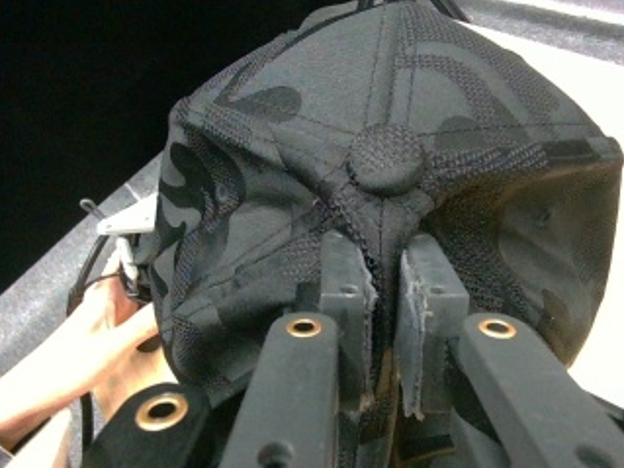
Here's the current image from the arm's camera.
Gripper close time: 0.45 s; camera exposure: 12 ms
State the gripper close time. 0.45 s
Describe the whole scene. A dark camouflage-patterned cap is between or just beyond the dark jaws of a gripper, over a pale surface. A person's hand is at the left, near a small white object and some dark cords. The upper left of the view is black, with grey speckled material along its edge.
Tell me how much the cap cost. I can't tell what the cap cost from a photo.
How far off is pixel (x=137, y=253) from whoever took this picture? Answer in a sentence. Its depth is about 0.342 meters.
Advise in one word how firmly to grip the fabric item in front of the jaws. Gently
